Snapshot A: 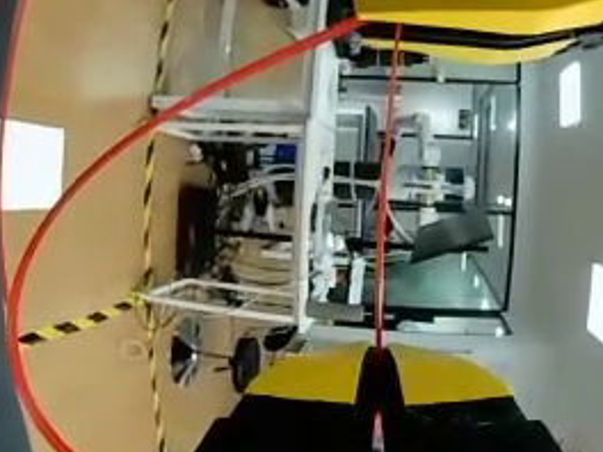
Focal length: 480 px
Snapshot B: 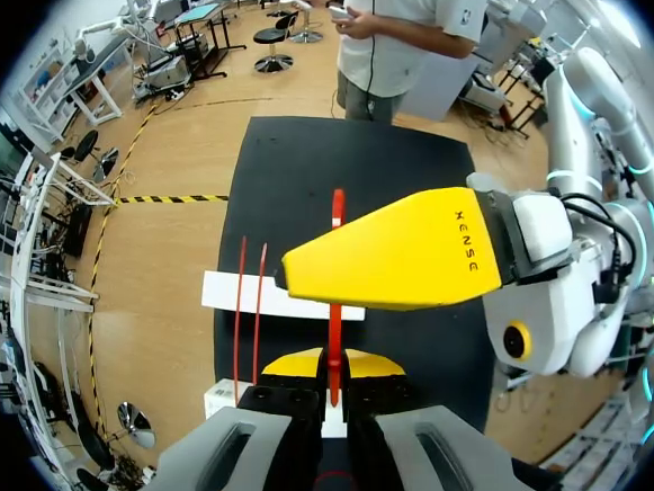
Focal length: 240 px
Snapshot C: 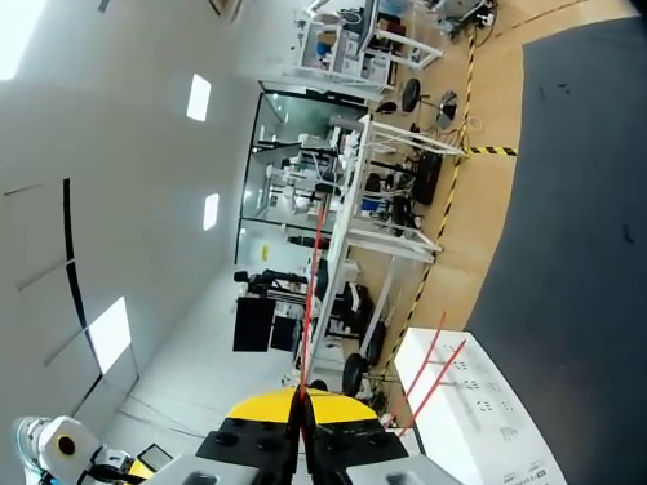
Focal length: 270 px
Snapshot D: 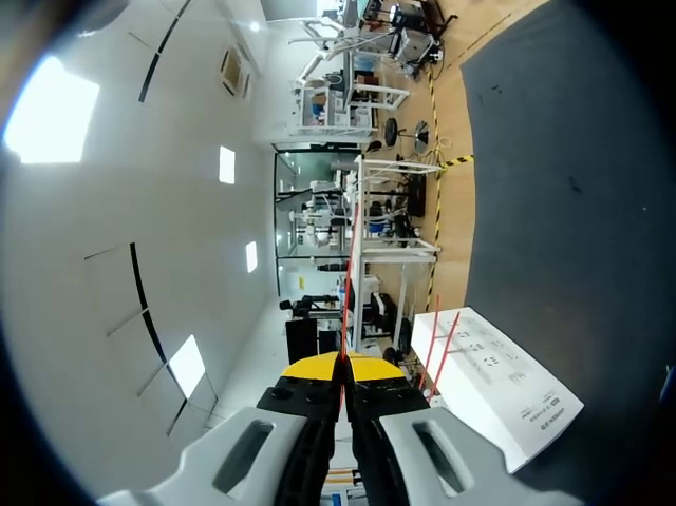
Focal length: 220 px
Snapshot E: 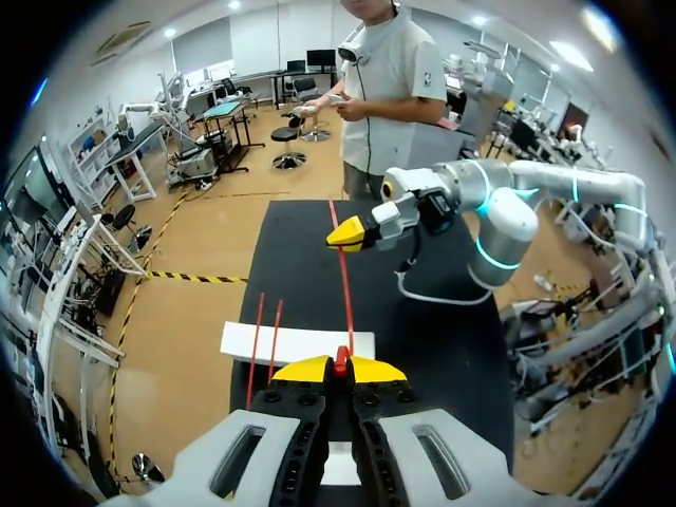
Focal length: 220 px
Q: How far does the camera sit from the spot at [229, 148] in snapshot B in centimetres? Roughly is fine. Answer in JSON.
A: {"result_cm": 146}
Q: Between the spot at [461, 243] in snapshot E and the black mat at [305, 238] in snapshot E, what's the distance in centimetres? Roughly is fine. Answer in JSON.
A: {"result_cm": 49}
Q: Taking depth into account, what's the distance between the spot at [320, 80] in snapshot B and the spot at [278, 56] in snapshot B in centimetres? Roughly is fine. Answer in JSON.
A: {"result_cm": 55}
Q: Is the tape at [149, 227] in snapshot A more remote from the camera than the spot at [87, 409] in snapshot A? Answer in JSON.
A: {"result": true}
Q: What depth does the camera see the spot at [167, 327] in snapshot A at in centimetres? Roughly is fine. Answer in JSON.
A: {"result_cm": 228}
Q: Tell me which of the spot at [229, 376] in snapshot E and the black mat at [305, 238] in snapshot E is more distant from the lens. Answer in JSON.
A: {"result": "spot at [229, 376] in snapshot E"}
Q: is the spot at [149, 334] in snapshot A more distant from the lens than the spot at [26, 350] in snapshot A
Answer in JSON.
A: {"result": true}
